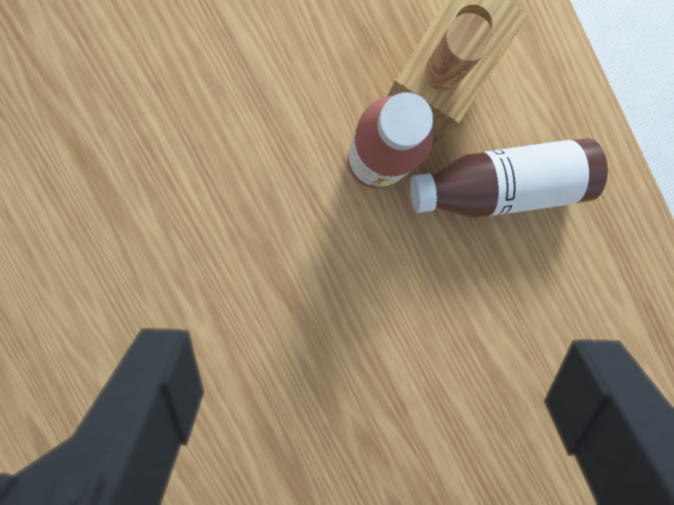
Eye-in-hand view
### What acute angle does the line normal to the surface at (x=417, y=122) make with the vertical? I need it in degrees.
0

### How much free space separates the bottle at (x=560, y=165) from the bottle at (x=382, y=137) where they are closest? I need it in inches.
0.2

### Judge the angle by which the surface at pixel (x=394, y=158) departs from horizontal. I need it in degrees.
63

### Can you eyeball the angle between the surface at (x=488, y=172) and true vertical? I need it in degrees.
74

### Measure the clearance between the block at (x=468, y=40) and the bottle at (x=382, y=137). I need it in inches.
0.3

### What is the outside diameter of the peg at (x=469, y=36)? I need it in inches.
1.0

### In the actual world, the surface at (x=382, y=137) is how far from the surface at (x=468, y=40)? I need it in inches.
2.8

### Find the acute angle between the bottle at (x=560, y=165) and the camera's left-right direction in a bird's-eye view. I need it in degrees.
8

